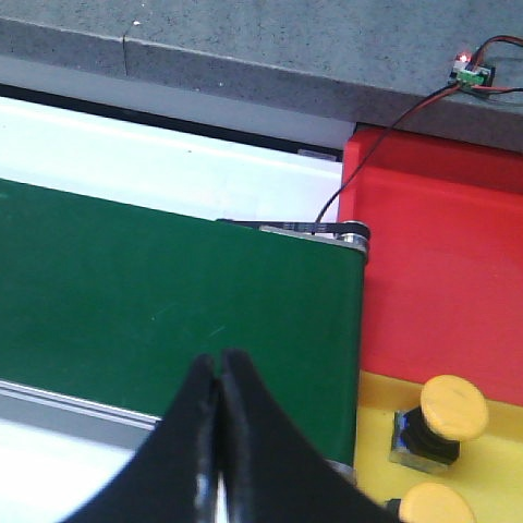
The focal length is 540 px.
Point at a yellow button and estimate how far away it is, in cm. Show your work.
Pixel: (453, 405)
Opposite edges: (422, 408), (486, 408)
Size in the image = 486 - 422 = 64 px
Real size ≈ 3.6 cm
Distance = focal length × real size / size in the image = 540 × 3.6 / 64 = 30.4 cm
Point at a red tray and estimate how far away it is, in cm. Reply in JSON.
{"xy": [465, 293], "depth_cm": 44.5}
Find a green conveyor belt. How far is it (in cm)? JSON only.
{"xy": [67, 293], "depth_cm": 34.6}
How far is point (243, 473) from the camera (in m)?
0.07
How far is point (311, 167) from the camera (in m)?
0.53
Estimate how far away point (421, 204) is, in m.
0.50
